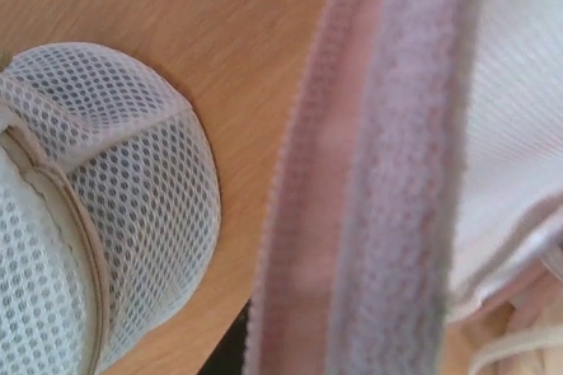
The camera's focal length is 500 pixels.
need to line up on the white strap at (557, 336), how much each way
In centimeters, please. Round it.
right: 8 centimeters, then down: 6 centimeters
What's the along-axis gap between the gripper tips and the white strap at (557, 336), in centimeters? Round it.
~4 centimeters
Is the bag at (60, 202) sitting left or right of the fingertips?
left
What's the approach-axis offset to the bag at (60, 202) from the fingertips, in centimeters? Round it.
~6 centimeters
